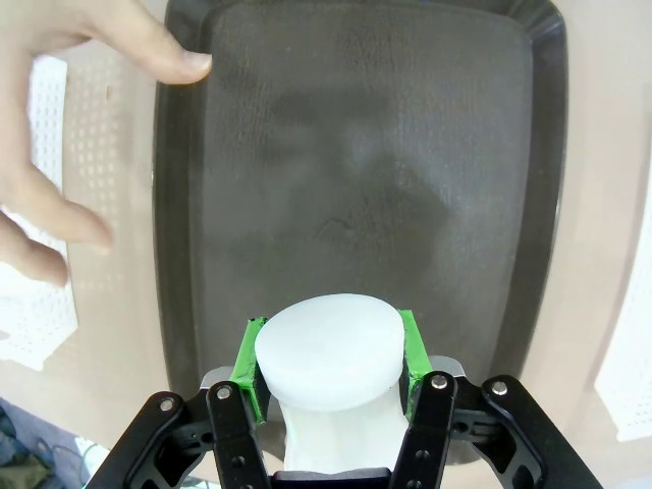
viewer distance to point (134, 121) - 26.0 centimetres
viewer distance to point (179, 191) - 25.8 centimetres
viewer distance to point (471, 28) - 21.4 centimetres
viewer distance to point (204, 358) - 30.4 centimetres
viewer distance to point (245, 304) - 28.7 centimetres
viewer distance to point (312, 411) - 10.9 centimetres
